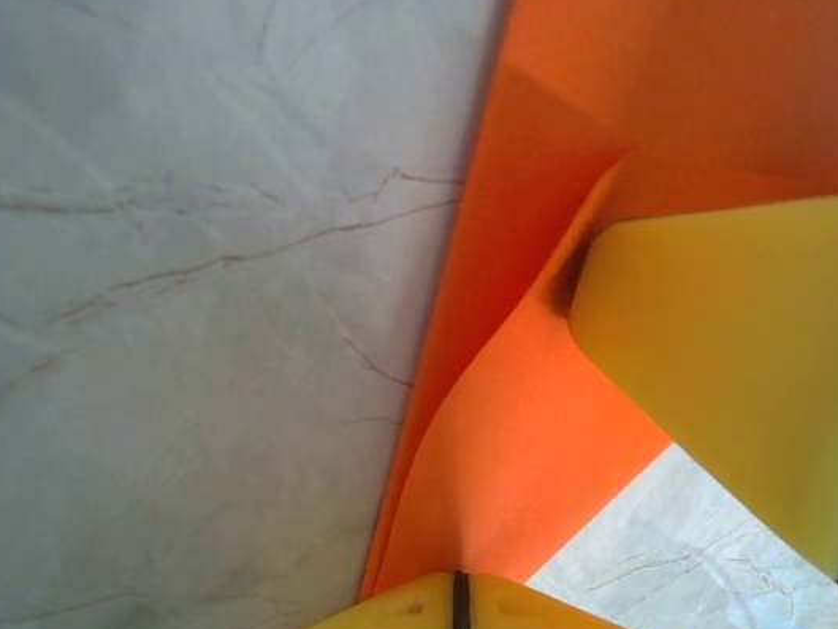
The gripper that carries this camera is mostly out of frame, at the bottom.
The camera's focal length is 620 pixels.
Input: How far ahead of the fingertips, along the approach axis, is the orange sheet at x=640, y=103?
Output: 1.2 cm
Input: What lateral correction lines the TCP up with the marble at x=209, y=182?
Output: 2.0 cm to the left
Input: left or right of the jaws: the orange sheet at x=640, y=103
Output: right
